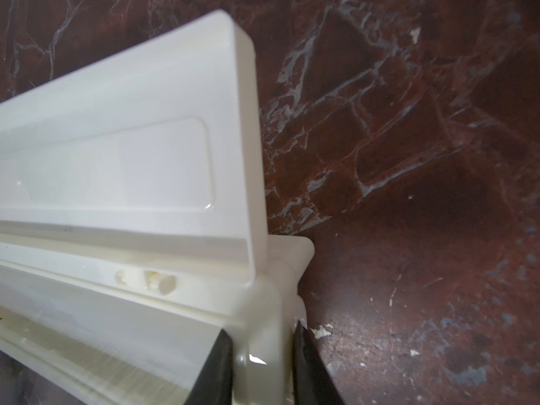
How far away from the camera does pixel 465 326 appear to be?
4.87 inches

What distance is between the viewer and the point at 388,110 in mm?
126

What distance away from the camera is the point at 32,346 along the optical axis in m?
0.150

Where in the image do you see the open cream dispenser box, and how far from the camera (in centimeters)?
(99, 167), 9.2 centimeters

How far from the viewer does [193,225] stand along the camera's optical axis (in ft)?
0.271

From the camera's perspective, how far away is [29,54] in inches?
10.04

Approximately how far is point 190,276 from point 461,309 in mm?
137

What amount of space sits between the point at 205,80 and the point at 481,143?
0.418ft

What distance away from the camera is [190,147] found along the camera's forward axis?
7.4 centimetres

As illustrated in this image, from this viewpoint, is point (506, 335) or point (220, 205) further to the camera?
point (506, 335)

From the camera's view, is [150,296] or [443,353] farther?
[443,353]

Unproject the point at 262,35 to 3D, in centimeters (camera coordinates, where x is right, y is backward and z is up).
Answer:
(-0.5, -14.8, 9.9)

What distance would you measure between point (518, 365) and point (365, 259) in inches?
3.17

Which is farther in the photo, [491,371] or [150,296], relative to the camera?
[491,371]

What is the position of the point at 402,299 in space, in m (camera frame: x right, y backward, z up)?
(0.075, -0.134, -0.051)

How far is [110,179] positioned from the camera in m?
0.092

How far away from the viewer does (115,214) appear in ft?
0.312

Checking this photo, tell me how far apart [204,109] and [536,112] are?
14.0 centimetres
